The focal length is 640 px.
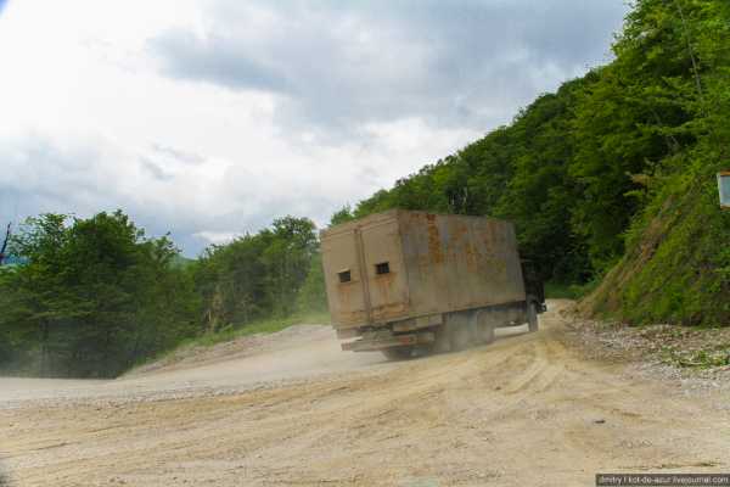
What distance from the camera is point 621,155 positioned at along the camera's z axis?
34.2m

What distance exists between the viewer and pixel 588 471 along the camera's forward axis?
190 inches

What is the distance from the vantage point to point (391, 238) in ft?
52.4

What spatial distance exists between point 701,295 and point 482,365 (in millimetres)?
5768

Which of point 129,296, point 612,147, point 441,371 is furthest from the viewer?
point 129,296

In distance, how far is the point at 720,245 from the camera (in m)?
14.2

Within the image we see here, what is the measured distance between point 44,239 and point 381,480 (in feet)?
136

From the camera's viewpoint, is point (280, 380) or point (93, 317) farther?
point (93, 317)

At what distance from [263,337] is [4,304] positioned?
19.2m

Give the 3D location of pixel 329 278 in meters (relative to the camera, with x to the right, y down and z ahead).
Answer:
(-0.97, 0.93, 17.17)

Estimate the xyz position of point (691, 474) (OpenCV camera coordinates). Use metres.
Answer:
(2.33, 1.65, 4.56)

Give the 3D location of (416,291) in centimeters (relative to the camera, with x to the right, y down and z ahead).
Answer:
(130, 121, 1609)

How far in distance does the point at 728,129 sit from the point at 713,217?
229 centimetres

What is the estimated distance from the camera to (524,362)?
1209cm

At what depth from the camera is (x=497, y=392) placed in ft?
29.6

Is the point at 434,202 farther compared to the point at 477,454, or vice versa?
the point at 434,202

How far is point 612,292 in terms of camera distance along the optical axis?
21.8 meters

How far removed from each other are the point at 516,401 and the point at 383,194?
57.4 metres

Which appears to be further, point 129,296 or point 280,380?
point 129,296

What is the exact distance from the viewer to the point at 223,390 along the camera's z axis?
40.8 ft

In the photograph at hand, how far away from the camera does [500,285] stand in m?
19.8

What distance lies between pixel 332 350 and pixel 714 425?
17223 mm

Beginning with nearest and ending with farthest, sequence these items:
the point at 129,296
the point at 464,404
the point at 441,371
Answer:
the point at 464,404
the point at 441,371
the point at 129,296
